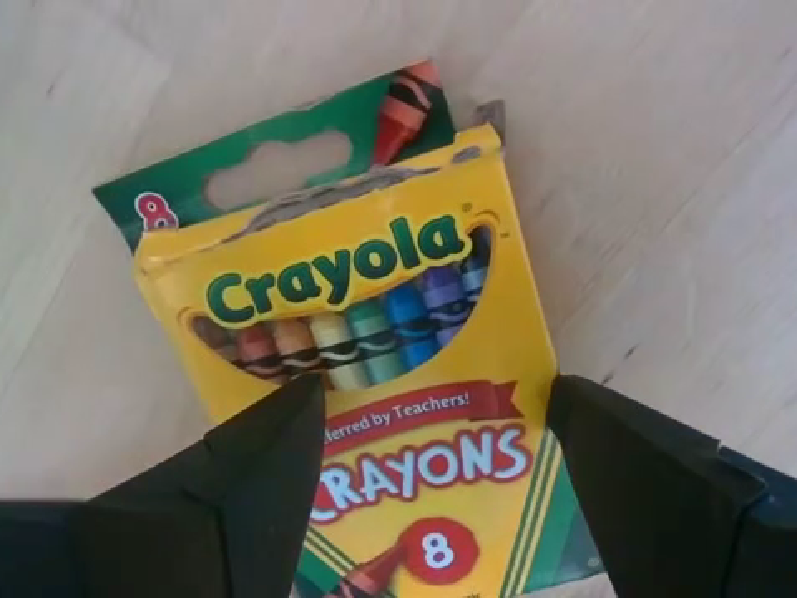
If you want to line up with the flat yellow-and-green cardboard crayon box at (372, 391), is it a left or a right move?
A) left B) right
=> A
